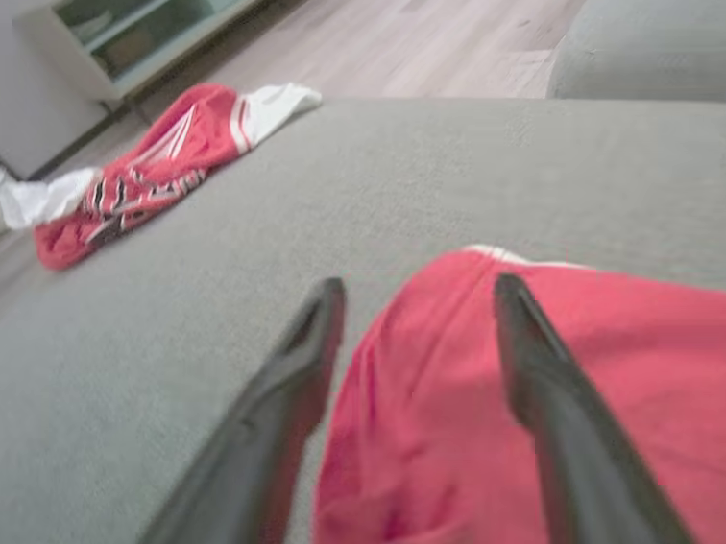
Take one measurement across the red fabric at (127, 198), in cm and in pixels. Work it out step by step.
Actual size ≈ 24.5 cm
Endpoints: (51, 268), (238, 99)
Size in the image = √((238 − 51)² + (268 − 99)²) = 252 px
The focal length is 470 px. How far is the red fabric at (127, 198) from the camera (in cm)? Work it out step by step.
Distance from the camera = focal length × actual size / size in the image = 470 × 24.5 / 252 = 45.7 cm
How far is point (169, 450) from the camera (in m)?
0.244
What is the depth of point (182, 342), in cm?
29.5
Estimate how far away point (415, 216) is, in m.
0.292
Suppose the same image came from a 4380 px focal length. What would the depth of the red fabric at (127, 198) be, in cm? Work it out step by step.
Distance from the camera = focal length × actual size / size in the image = 4380 × 24.5 / 252 = 425.8 cm
